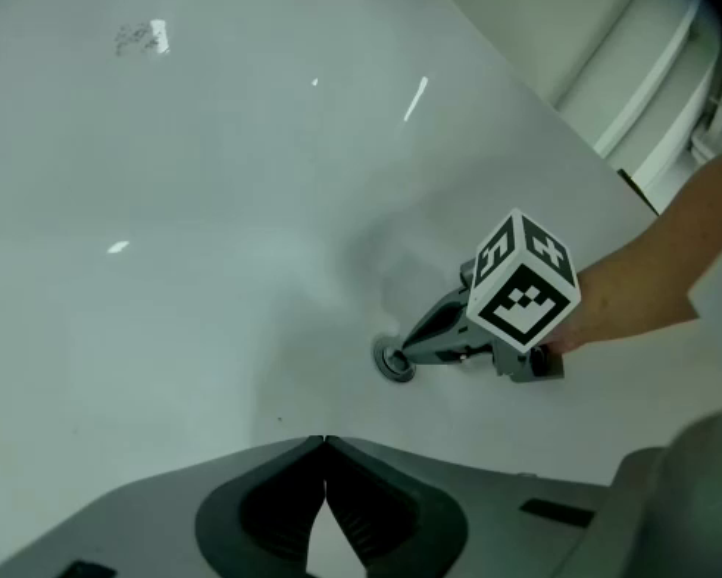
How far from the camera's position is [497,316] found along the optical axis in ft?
0.509

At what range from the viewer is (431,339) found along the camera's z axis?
0.240 m

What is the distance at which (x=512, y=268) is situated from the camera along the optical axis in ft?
0.466

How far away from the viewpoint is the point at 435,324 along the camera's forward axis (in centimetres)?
26.4

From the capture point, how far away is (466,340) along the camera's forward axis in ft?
0.643

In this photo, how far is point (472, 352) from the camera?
0.690 feet

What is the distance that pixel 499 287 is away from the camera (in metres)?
0.148

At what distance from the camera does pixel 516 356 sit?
0.177 m

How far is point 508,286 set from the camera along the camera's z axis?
0.146 metres
